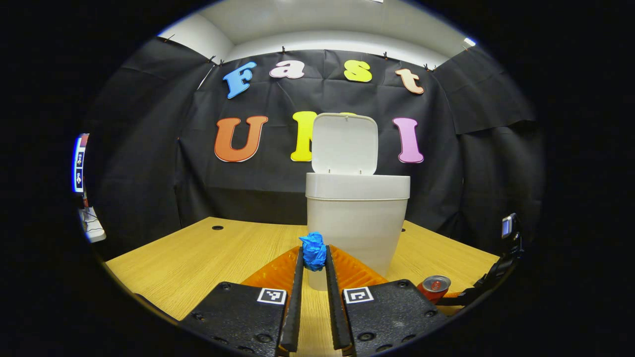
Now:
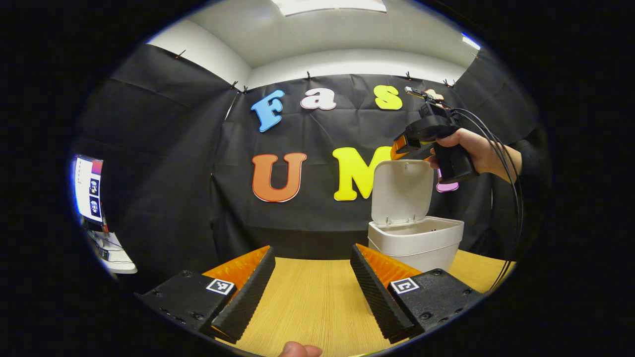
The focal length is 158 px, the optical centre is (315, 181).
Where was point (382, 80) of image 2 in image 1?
[355, 56]
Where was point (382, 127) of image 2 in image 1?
[347, 95]
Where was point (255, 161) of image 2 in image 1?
[219, 124]
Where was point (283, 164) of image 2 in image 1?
[244, 126]
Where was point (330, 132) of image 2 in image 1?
[293, 97]
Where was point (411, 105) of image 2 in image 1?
[381, 80]
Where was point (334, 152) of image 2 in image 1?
[294, 115]
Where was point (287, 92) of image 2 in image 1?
[260, 64]
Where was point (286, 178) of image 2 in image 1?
[246, 139]
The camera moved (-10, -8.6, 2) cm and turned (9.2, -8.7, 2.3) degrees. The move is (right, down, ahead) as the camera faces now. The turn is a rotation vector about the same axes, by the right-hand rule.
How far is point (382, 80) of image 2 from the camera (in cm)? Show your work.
Same point in image 1: (355, 56)
Lens distortion: too large to triangulate
Depth ~ 82.9 cm
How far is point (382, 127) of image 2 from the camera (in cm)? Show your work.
Same point in image 1: (347, 95)
Lens distortion: too large to triangulate
Depth ~ 79.4 cm
